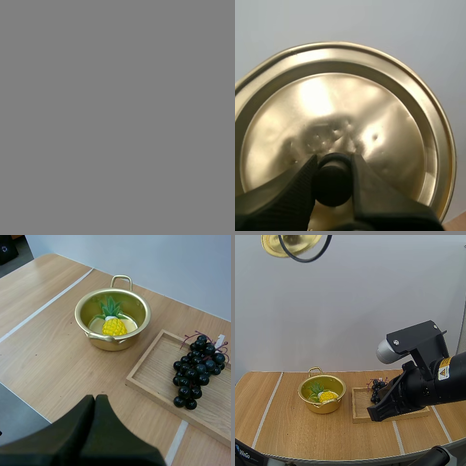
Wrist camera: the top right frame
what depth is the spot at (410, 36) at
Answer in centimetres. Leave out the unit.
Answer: 30.2
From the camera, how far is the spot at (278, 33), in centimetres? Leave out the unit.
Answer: 26.9
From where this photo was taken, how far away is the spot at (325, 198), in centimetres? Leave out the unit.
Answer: 11.1
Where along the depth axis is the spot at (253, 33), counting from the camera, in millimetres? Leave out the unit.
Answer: 264
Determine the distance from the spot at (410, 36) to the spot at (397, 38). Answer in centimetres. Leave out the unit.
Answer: 2.4
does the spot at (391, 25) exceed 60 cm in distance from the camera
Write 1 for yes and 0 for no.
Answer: 0
